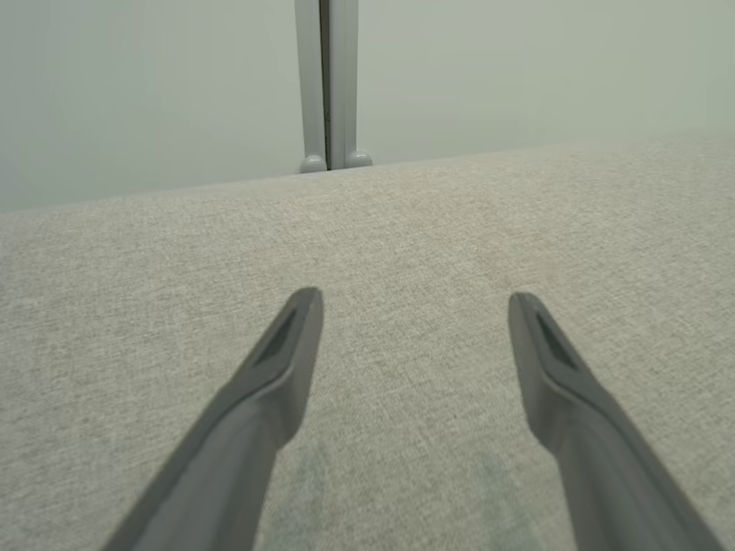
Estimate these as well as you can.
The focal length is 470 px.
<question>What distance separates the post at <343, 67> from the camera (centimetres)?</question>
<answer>Its depth is about 65 centimeters.</answer>
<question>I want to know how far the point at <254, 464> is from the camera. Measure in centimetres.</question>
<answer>That's 7 centimeters.</answer>
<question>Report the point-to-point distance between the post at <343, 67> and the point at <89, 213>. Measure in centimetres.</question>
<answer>Best guess: 49 centimeters.</answer>
